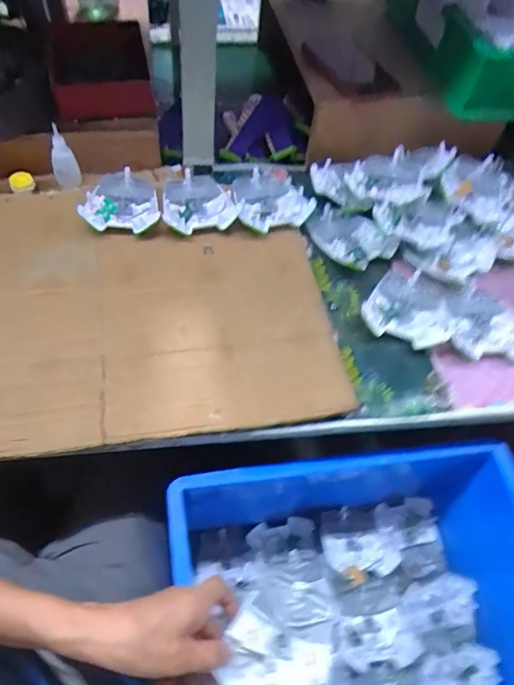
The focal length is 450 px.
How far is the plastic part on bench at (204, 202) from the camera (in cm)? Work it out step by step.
Edge pixels: (162, 208), (237, 208)
Real size ≈ 10.2 cm
Apparent size = 237 - 162 = 75 px
Distance from the camera = focal length * real size / apparent size = 450 * 10.2 / 75 = 61.2 cm
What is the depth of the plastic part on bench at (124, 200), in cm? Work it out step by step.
Edge pixels: (77, 211), (160, 211)
Real size ≈ 11.0 cm
Apparent size = 160 - 77 = 83 px
Distance from the camera = focal length * real size / apparent size = 450 * 11.0 / 83 = 59.6 cm
